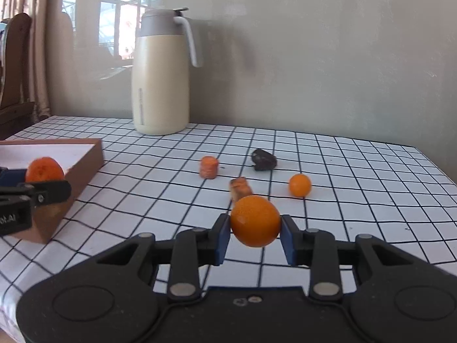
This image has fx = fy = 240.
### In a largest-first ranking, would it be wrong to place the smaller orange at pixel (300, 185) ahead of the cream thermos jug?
yes

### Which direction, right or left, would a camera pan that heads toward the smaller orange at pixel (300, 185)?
right

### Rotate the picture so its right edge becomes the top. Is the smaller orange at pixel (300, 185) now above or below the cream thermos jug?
above

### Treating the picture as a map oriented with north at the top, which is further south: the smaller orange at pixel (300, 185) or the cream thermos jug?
the smaller orange

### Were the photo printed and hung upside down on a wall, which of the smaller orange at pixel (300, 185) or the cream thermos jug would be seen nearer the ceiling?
the smaller orange

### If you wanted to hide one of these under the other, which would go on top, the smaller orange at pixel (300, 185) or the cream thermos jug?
the cream thermos jug

